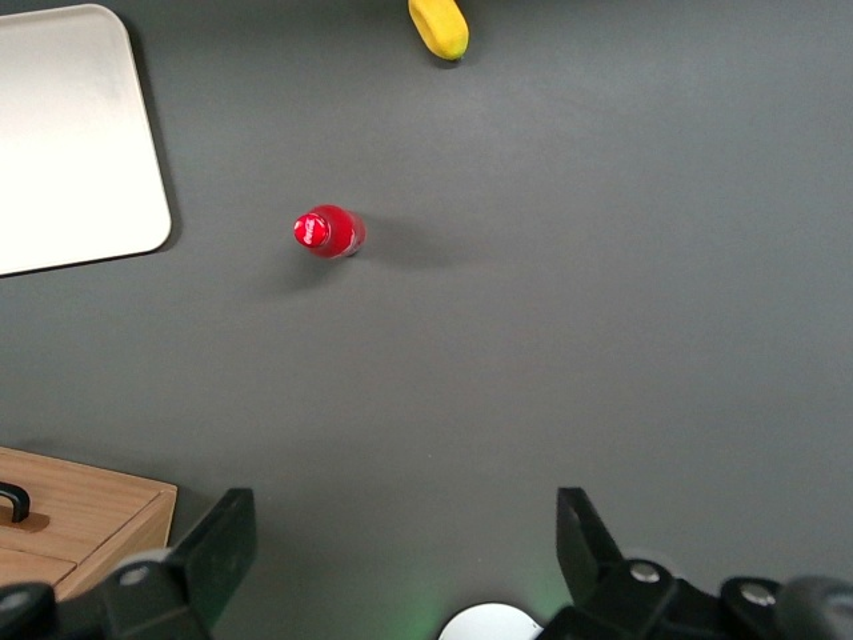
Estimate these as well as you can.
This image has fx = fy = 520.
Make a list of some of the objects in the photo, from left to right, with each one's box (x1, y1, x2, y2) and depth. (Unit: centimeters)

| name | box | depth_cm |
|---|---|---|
| white tray | [0, 4, 171, 275] | 59.2 |
| wooden box | [0, 447, 177, 599] | 54.6 |
| red bottle | [293, 204, 367, 259] | 44.4 |
| yellow banana | [409, 0, 469, 61] | 53.6 |

